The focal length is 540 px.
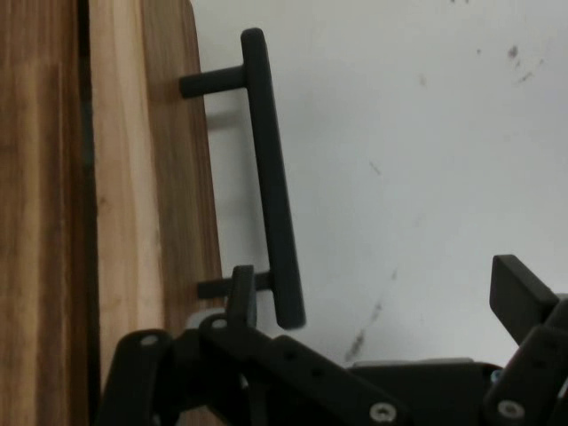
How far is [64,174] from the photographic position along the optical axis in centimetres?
24.3

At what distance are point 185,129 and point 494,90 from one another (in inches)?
7.99

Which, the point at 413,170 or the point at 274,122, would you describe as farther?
the point at 413,170

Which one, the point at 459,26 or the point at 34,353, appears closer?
the point at 34,353

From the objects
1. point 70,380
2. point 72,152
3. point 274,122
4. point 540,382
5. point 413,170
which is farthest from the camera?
point 413,170

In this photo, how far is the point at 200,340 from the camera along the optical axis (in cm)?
13.3

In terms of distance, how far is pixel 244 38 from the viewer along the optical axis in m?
0.32

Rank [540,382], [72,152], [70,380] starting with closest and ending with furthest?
[540,382], [70,380], [72,152]

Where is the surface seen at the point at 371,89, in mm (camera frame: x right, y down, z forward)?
(60, -85, 371)

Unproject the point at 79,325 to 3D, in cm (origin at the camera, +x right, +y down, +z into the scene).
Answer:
(-8.7, 4.8, 23.0)

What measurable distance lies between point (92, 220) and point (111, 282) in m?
0.04

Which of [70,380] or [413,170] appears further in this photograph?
[413,170]

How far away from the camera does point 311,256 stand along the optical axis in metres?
0.34

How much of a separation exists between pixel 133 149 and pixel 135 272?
0.06m

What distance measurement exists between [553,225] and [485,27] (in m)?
0.14

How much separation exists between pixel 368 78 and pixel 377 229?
0.11 m

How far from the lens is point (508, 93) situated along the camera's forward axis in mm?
354

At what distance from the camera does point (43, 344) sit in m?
0.22

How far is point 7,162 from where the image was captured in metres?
0.25

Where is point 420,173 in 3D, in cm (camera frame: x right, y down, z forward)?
(8.8, -2.5, 34.7)

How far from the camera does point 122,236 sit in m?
0.24

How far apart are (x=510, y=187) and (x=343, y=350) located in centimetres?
14.4

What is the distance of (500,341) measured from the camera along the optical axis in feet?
1.01
